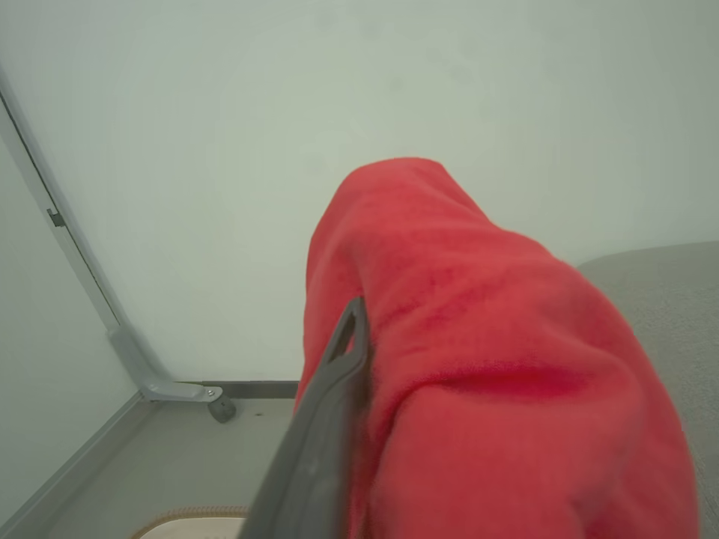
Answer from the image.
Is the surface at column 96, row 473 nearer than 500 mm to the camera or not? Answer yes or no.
No.
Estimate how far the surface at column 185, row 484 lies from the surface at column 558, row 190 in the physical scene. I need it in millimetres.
Approximately 815 mm.
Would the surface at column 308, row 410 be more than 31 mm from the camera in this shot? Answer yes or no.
Yes.
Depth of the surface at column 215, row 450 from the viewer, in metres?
Approximately 0.738 m.
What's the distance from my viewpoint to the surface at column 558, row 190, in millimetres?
Approximately 511 mm.
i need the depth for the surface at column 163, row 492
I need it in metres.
Approximately 0.667 m.
